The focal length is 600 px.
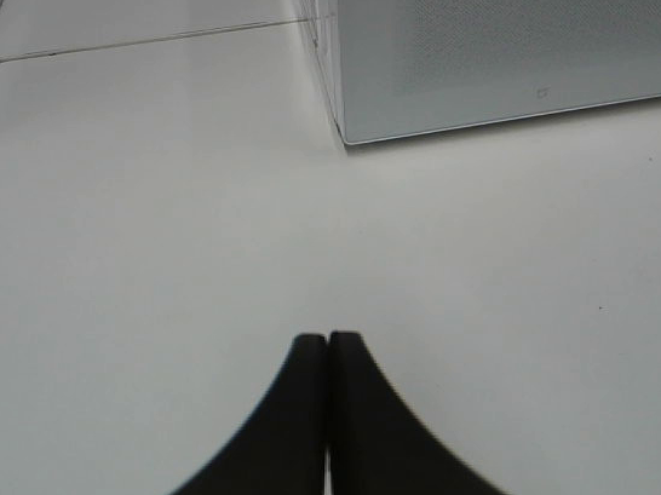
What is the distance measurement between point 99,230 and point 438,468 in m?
0.466

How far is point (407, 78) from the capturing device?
0.462 metres

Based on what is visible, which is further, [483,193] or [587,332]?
[483,193]

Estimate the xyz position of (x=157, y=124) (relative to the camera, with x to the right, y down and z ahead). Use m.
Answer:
(-0.168, -0.120, 0.576)

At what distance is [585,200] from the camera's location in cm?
47.3

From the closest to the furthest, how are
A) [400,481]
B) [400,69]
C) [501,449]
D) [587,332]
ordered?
[400,481], [501,449], [587,332], [400,69]

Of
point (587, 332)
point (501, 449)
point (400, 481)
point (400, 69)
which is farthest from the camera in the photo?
point (400, 69)

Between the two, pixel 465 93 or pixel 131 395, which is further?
pixel 465 93

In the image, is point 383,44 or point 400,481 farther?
point 383,44

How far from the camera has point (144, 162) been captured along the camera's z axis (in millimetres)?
540

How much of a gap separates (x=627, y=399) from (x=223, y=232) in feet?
1.004

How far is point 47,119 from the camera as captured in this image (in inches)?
23.33

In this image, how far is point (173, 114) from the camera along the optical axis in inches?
22.97

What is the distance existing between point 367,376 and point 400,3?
1.182ft

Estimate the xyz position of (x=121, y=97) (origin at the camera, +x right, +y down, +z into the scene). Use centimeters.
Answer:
(-21.4, -15.4, 60.7)

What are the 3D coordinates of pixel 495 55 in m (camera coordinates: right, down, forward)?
(0.128, -0.149, 0.460)

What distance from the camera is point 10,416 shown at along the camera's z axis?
394 millimetres

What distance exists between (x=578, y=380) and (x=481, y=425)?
0.228 ft

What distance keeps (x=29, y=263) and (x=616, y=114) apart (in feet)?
1.683

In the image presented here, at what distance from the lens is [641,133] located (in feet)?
1.692

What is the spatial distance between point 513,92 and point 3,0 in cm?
65.4

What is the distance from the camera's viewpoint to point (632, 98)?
521 millimetres

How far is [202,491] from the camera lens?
2.68 inches
